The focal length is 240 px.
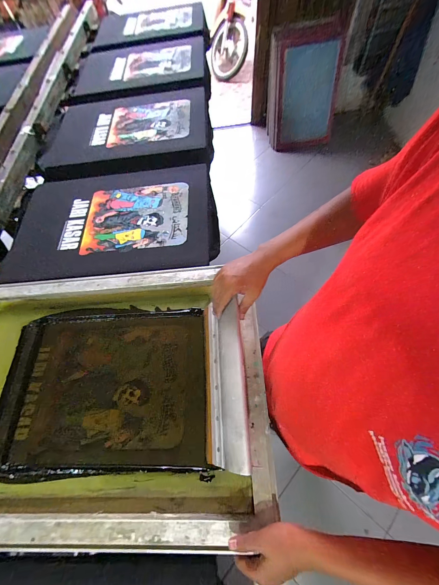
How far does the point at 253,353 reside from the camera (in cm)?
48.9

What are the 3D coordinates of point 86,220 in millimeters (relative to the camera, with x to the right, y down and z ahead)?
(-412, -222, 745)

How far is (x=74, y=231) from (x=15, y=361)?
39.0 cm

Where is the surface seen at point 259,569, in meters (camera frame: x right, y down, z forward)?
(0.058, 0.397, 0.327)

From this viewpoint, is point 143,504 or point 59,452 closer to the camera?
point 143,504

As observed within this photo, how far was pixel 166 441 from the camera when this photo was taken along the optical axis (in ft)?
1.471

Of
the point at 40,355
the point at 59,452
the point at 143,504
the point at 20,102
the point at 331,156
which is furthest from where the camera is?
the point at 331,156

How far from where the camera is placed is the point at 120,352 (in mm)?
547

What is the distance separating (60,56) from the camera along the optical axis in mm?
1128

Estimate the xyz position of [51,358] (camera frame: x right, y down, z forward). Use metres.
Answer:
(-0.395, 0.156, 0.551)

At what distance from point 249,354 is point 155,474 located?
28.2 centimetres

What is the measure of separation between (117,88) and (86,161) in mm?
567

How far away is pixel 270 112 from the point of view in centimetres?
205.4

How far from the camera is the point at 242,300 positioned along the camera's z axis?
17.88 inches

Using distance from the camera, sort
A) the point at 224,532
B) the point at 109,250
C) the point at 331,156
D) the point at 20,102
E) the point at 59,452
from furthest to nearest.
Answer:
the point at 331,156 > the point at 20,102 > the point at 109,250 > the point at 59,452 > the point at 224,532

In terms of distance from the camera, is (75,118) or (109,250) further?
(75,118)

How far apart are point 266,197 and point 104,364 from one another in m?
2.010

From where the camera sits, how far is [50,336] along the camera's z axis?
0.574 m

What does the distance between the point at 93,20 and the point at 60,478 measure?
207.7 cm

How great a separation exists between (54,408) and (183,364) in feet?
0.961

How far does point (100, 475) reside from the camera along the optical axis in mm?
432

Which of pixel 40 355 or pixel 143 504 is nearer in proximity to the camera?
pixel 143 504

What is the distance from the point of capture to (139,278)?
0.596 meters
